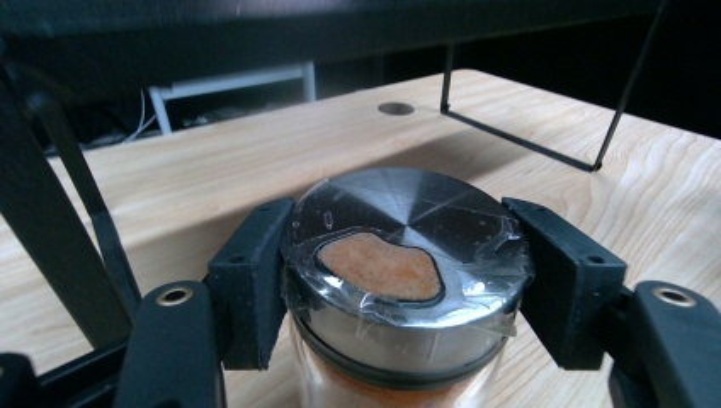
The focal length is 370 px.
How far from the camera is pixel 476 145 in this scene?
0.32 m

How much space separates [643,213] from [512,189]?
85mm

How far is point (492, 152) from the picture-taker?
0.31 m

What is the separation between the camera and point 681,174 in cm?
29.4

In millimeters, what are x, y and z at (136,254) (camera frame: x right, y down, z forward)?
(-113, 25, 185)

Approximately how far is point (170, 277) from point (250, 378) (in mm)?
69

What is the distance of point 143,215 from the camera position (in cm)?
21.2

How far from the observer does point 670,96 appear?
89.4 cm

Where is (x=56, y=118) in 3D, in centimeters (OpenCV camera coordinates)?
(-15.5, -4.4, 18.7)

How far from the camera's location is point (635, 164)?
0.31m

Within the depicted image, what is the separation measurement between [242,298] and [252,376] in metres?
0.08

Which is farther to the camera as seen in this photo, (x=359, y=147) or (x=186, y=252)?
(x=359, y=147)

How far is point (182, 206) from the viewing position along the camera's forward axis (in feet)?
0.72

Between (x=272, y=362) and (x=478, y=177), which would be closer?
(x=272, y=362)

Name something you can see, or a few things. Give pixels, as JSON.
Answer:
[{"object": "steel-lidded spice jar", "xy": [405, 255]}]

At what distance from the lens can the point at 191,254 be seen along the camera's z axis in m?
0.19

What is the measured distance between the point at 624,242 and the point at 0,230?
346mm

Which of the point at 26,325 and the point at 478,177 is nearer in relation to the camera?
the point at 26,325
